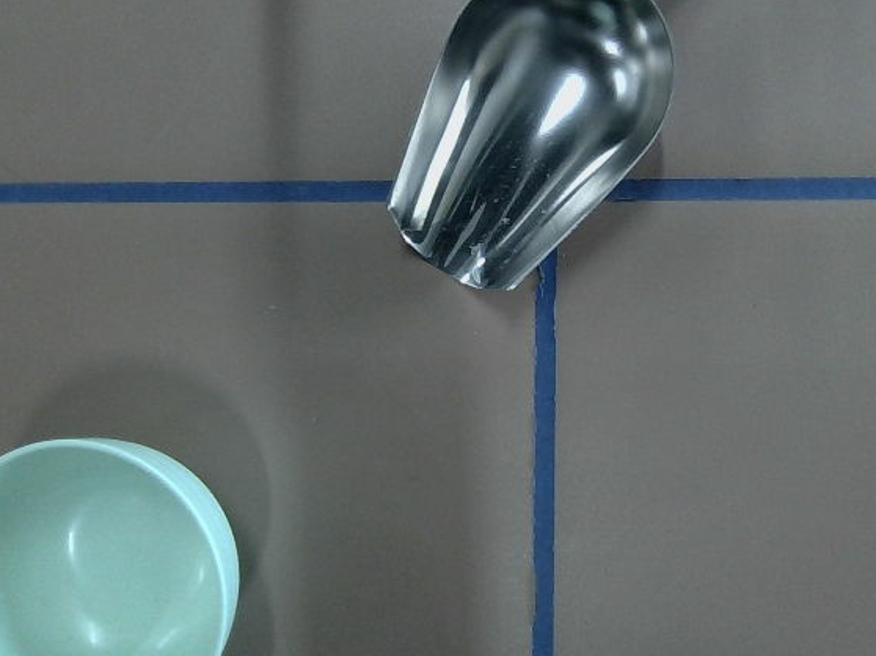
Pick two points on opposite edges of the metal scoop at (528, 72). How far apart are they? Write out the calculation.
Real size ≈ 9.6 cm
Opposite edges: (449, 38), (659, 130)
Size in pixels = sqrt((659 - 449)^2 + (130 - 38)^2) = 229 px
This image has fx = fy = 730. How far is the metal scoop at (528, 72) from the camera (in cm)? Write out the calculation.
Depth = focal length * real size / size in pixels = 730 * 9.6 / 229 = 30.6 cm
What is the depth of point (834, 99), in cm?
32.8
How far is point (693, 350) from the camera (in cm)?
33.6
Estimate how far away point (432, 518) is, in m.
0.349
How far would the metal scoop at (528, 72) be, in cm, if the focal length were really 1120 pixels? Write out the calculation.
Depth = focal length * real size / size in pixels = 1120 * 9.6 / 229 = 47.0 cm
